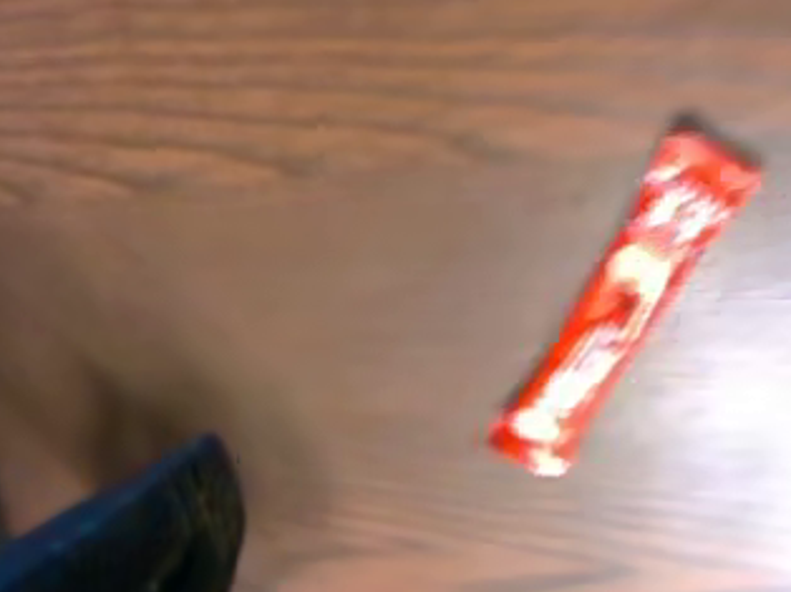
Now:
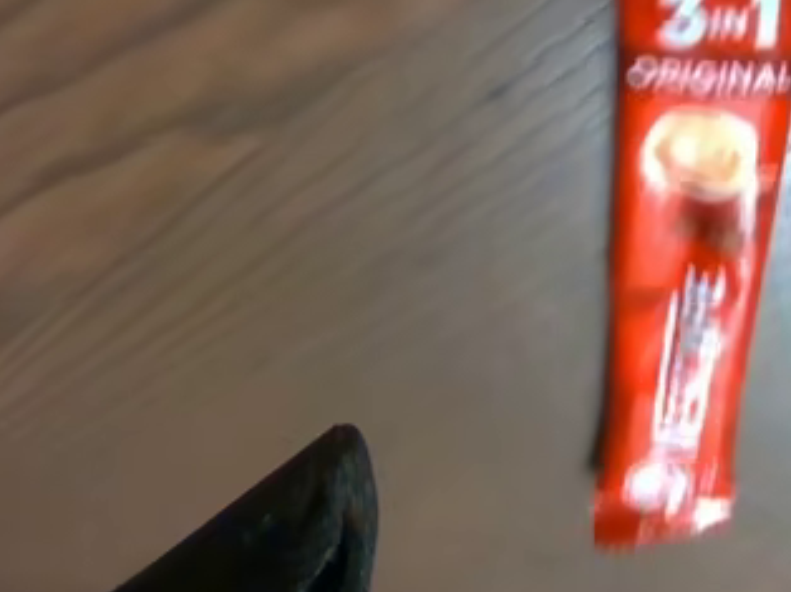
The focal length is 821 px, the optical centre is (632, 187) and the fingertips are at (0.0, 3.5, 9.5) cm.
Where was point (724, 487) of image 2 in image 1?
[567, 450]
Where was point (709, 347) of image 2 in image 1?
[600, 362]
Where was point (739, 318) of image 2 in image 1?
[618, 357]
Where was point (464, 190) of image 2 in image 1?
[539, 227]
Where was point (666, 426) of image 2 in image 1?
[558, 392]
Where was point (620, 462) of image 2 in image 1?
[523, 404]
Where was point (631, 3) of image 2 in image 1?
[642, 196]
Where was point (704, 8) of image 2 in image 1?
[669, 213]
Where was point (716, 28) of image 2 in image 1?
[670, 223]
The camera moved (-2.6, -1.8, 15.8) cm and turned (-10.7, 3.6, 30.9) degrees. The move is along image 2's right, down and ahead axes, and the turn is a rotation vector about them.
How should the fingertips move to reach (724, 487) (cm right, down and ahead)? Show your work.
Same point in image 1: (567, 450)
Lens distortion: small
Corrected for the turn = (567, 450) rotated by (10.7, -3.6, -30.9) degrees = (620, 305)
Disparity in y = 305 - 487 = -182 px
Pixels from centre = 305 - 187 = 118 px
Depth = (focal length * move down - pixels from centre * move ahead) / disparity = (821 * (-1.8) - 118 * 15.8) / (-182) = (-1477.8 - 1864.4) / (-182) = -3342.2 / (-182) = 18.4 cm
Right of the camera = (x - centre x) * depth / focal length = (724 - 632) * 18.4 / 821 = 2.1 cm
Down from the camera = (y - centre y) * depth / focal length = (487 - 187) * 18.4 / 821 = 6.7 cm
Offset = (right, down, depth) - fingertips = (2.1, 6.7, 18.4) - (0.0, 3.5, 9.5) = (2.1, 3.2, 8.9) cm
Would the fingertips close on that exact spot? no
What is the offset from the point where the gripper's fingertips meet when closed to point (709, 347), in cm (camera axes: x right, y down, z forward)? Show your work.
Same point in image 1: (600, 362)
Lens distortion: small
Corrected for the turn = (600, 362) rotated by (10.7, -3.6, -30.9) degrees = (604, 219)
Disparity in y = 219 - 347 = -128 px
Pixels from centre = 219 - 187 = 32 px
Depth = (focal length * move down - pixels from centre * move ahead) / disparity = (821 * (-1.8) - 32 * 15.8) / (-128) = (-1477.8 - 505.6) / (-128) = -1983.4 / (-128) = 15.5 cm
Right of the camera = (x - centre x) * depth / focal length = (709 - 632) * 15.5 / 821 = 1.5 cm
Down from the camera = (y - centre y) * depth / focal length = (347 - 187) * 15.5 / 821 = 3.0 cm
Offset = (right, down, depth) - fingertips = (1.5, 3.0, 15.5) - (0.0, 3.5, 9.5) = (1.5, -0.5, 6.0) cm
Would the fingertips close on that exact spot? no
